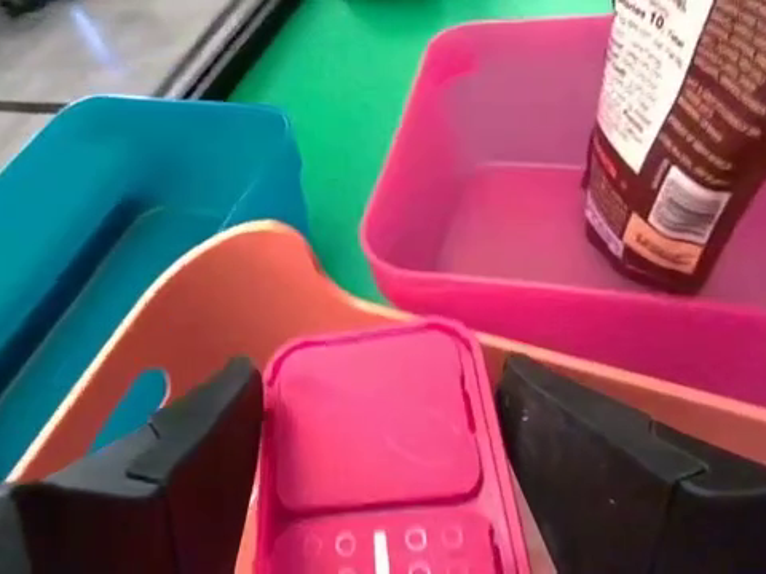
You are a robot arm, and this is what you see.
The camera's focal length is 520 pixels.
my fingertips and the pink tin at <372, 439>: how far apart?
It measures 0.6 inches.
